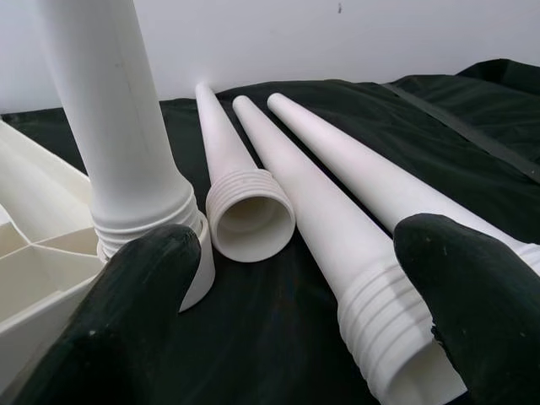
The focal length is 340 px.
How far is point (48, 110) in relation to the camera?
487mm

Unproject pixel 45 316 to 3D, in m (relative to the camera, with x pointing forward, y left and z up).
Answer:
(0.139, 0.092, -0.049)

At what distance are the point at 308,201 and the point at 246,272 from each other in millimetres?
54

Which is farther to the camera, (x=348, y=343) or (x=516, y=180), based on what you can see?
(x=516, y=180)

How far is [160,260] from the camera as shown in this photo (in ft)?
0.242

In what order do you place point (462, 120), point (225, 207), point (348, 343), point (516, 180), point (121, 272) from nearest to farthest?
point (121, 272)
point (348, 343)
point (225, 207)
point (516, 180)
point (462, 120)

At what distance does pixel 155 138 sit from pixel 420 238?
0.103 meters

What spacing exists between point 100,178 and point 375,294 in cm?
11.3

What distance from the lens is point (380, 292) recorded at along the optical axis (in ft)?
0.387

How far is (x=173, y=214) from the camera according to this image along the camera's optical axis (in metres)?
0.146

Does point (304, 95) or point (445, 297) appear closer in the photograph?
point (445, 297)

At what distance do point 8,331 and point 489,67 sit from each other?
0.624 m

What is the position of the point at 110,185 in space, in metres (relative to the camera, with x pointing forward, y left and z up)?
(0.135, 0.063, 0.005)

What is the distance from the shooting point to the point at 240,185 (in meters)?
0.191

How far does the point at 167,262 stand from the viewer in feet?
0.249

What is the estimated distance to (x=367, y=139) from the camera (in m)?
0.350

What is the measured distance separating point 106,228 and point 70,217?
105 millimetres

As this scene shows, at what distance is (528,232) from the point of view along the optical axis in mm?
212

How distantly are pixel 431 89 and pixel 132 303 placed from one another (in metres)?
0.530

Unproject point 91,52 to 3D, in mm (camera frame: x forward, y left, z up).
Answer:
(111, 59, 47)

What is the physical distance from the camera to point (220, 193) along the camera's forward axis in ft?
0.630

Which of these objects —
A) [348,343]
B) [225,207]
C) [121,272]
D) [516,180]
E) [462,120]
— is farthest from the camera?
[462,120]

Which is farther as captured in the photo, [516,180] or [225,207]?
[516,180]
